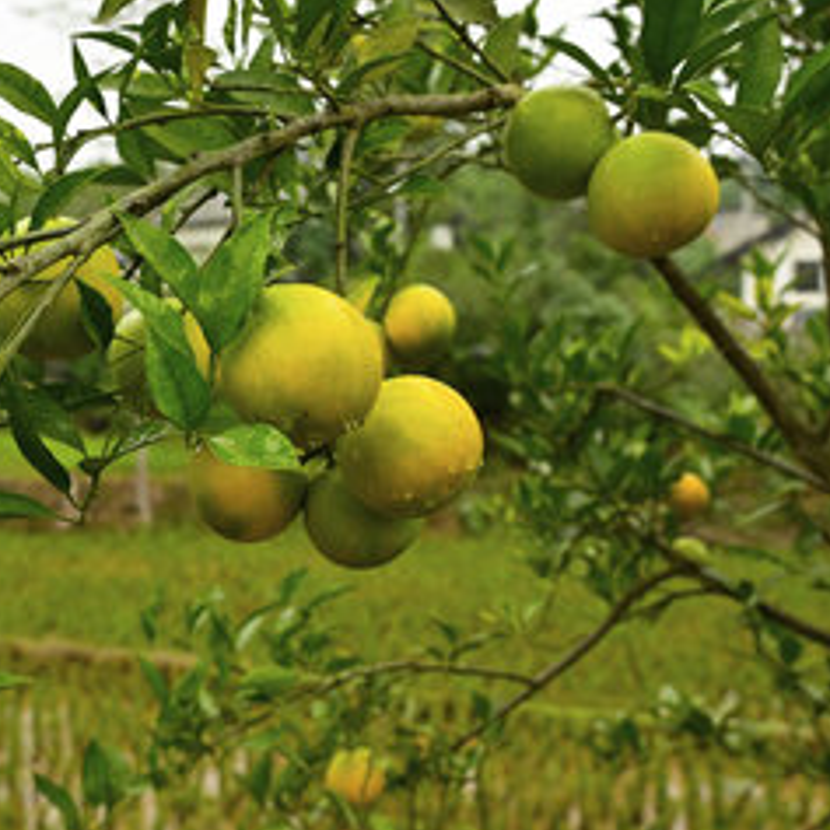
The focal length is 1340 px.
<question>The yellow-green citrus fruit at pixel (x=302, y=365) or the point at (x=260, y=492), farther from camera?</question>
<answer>The point at (x=260, y=492).</answer>
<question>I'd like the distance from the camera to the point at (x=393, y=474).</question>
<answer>58.5 cm.</answer>
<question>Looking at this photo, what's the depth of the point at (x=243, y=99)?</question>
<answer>63.4 cm.</answer>
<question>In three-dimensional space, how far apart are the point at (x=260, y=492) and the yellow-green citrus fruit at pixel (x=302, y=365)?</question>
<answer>10.4 cm.</answer>
